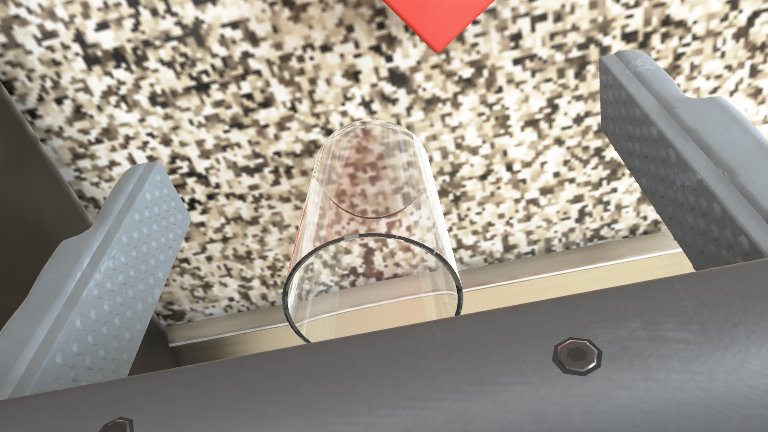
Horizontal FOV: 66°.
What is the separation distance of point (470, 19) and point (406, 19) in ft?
0.07

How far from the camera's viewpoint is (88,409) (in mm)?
69

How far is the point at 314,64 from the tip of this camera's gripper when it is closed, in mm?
123

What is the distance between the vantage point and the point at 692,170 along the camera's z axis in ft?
0.32

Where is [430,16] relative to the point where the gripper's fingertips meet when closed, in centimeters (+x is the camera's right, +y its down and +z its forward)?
(1.7, -4.9, 4.9)

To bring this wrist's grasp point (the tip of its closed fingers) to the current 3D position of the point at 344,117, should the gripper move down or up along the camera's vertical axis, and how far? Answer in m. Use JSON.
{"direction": "up", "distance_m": 0.028}

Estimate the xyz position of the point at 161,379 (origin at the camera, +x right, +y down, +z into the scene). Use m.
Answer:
(-0.026, 0.019, 0.070)

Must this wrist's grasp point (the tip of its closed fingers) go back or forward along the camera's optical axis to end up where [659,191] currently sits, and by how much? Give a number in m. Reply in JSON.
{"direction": "back", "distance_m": 0.037}

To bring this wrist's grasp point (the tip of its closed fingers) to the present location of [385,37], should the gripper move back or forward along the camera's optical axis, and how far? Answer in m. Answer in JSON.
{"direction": "forward", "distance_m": 0.103}

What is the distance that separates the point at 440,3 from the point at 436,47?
1.5 centimetres

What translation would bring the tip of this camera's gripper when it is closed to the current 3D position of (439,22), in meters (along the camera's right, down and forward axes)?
(0.020, -0.047, 0.050)

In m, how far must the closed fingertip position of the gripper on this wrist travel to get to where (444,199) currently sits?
0.16

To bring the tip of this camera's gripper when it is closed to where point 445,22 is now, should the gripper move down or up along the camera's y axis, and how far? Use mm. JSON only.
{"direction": "up", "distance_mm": 47}

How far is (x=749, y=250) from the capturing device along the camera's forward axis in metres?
0.08

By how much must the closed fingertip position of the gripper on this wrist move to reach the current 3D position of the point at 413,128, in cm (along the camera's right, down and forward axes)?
(1.5, -2.3, 12.9)

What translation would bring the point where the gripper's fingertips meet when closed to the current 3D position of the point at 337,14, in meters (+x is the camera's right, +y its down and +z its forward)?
(-0.018, -0.066, 0.097)

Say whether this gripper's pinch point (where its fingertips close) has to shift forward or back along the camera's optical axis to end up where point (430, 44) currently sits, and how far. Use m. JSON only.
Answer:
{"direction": "forward", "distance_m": 0.054}

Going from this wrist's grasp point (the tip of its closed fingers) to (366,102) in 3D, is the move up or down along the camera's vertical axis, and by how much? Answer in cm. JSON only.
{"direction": "up", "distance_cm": 3.4}

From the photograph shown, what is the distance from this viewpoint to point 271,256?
0.33 meters
